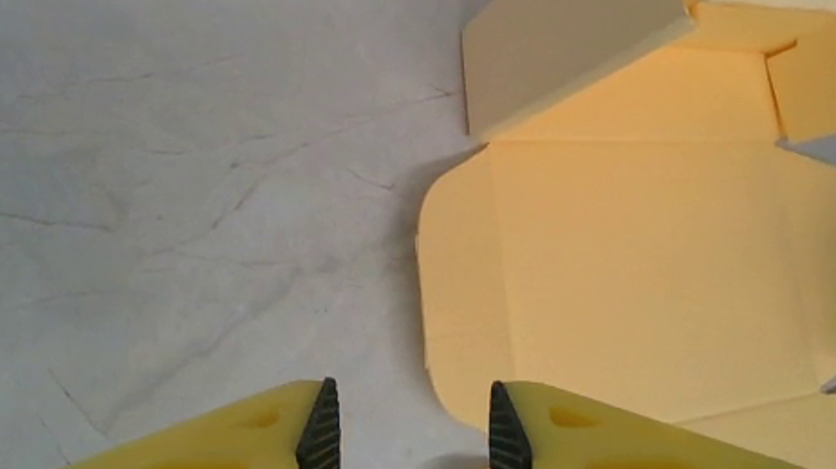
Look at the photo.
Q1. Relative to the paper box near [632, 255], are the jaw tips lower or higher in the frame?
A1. Lower.

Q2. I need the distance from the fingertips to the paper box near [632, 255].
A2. About 180mm.

